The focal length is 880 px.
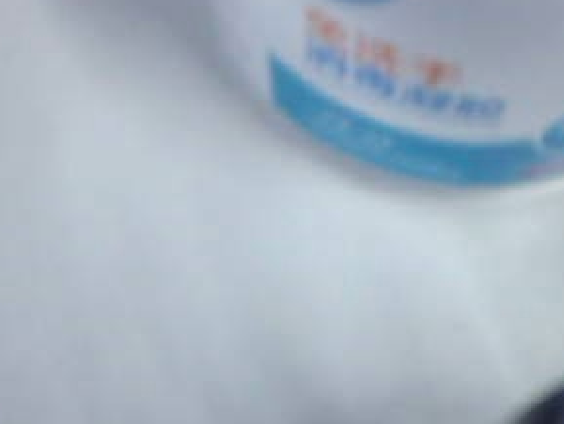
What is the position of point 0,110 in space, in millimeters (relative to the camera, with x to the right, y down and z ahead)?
(-44, -16, 146)

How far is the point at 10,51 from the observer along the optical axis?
149 millimetres

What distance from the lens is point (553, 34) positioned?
89 mm

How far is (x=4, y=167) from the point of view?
0.143 meters

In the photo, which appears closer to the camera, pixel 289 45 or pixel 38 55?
pixel 289 45

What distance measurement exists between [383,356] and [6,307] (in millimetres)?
57

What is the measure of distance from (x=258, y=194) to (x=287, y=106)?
0.059ft

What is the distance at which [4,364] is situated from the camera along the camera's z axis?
0.438 feet

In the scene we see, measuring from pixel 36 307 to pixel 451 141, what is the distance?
0.067m

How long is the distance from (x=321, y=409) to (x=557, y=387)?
0.116 ft

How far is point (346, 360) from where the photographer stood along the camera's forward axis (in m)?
0.131

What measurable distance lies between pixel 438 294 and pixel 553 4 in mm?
59

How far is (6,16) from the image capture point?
0.495 feet

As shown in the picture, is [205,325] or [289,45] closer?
[289,45]

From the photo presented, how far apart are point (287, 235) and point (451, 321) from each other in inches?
1.12

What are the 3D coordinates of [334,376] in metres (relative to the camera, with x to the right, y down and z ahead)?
(0.008, 0.024, 0.131)

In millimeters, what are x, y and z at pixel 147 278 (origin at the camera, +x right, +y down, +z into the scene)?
(-20, 10, 137)

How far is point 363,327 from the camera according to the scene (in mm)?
133

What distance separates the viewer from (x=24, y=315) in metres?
0.136

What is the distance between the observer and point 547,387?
0.129 meters
